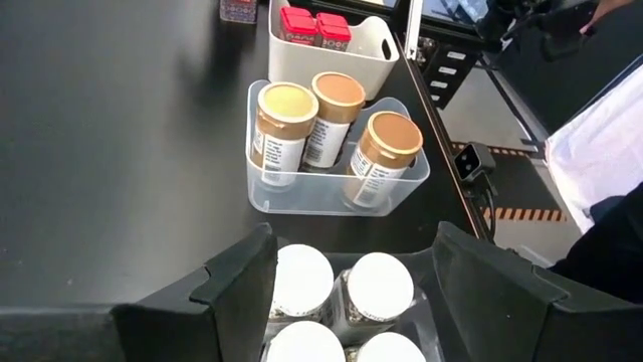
the point at (542, 84) camera range (centimetres) = 225.8
the point at (88, 54) to the point at (542, 84) straight line (centimetres) = 264.2
true distance the point at (422, 229) to the point at (170, 229) (centimetres) = 28.9
farther object (the point at (623, 168) | the point at (422, 229)) = point at (623, 168)
depth reading for the point at (88, 54) (centimetres) = 44.7
the point at (170, 229) depth from viewpoint (centimetres) = 32.6
the point at (173, 119) range from camera (centimetres) = 41.4
